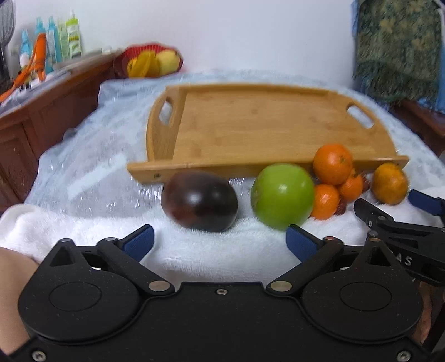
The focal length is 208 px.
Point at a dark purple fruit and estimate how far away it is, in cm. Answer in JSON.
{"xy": [200, 205], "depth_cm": 14.4}
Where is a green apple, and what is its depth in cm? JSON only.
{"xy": [282, 195], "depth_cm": 16.1}
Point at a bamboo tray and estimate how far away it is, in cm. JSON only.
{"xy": [250, 131], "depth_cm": 28.5}
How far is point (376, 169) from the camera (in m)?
0.206
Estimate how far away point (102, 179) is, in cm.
23.2
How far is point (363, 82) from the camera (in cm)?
60.8
